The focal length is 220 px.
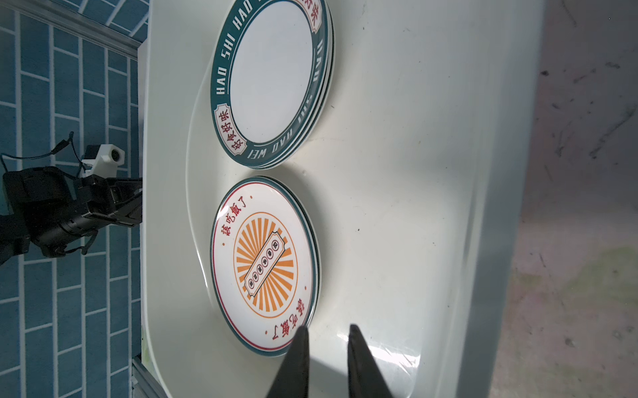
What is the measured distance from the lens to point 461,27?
15.5 cm

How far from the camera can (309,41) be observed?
20.9 centimetres

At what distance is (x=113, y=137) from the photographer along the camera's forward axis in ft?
1.833

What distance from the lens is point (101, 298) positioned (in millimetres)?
534

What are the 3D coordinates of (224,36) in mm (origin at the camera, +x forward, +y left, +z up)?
(277, 112, 180)

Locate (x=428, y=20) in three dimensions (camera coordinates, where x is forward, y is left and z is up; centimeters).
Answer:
(16.7, -8.0, 12.2)

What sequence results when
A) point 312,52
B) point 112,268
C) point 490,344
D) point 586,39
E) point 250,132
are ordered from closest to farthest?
point 490,344
point 586,39
point 312,52
point 250,132
point 112,268

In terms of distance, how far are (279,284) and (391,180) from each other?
0.151 meters

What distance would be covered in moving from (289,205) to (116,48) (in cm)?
65.4

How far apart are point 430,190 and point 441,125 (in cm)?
4.4

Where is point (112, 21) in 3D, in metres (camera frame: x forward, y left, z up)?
(0.520, 0.450, 0.364)

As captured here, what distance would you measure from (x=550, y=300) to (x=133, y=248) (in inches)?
30.24

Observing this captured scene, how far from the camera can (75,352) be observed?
1.632ft

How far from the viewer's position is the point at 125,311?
0.569m

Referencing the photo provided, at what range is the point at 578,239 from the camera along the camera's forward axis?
0.401ft

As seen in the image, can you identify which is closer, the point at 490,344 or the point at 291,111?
the point at 490,344

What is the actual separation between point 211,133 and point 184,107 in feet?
0.126

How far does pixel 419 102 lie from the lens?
17.0 centimetres

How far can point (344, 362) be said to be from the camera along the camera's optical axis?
206 millimetres

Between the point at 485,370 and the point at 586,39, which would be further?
the point at 586,39

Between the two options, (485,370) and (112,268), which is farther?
(112,268)

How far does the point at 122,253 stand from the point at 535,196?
2.524 ft

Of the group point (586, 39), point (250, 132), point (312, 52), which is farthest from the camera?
point (250, 132)
